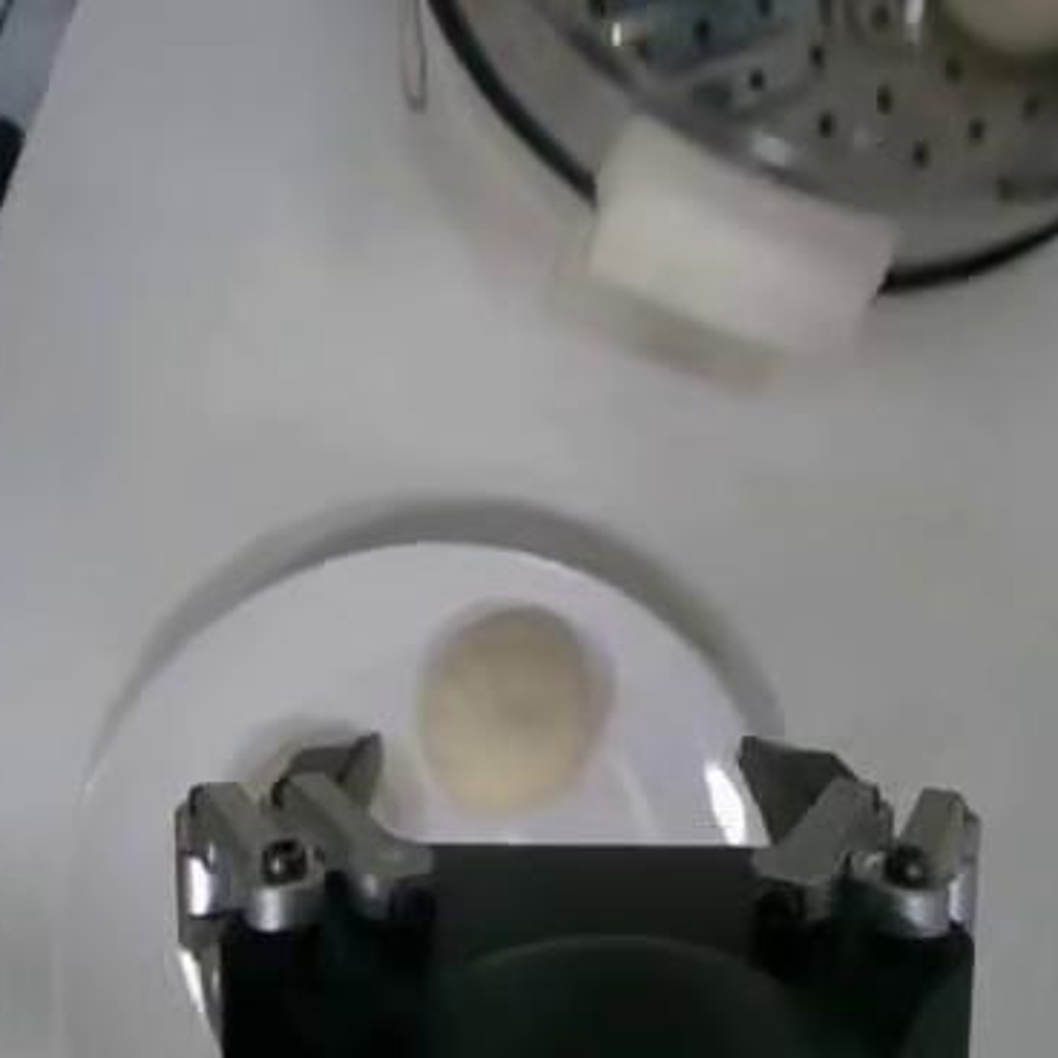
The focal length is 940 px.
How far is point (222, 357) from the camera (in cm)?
40.3
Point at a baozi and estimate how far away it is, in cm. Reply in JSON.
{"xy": [510, 702], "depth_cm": 39.8}
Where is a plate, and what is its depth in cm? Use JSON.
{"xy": [251, 662], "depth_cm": 38.3}
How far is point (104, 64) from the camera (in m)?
0.41
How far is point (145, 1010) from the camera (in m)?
0.38
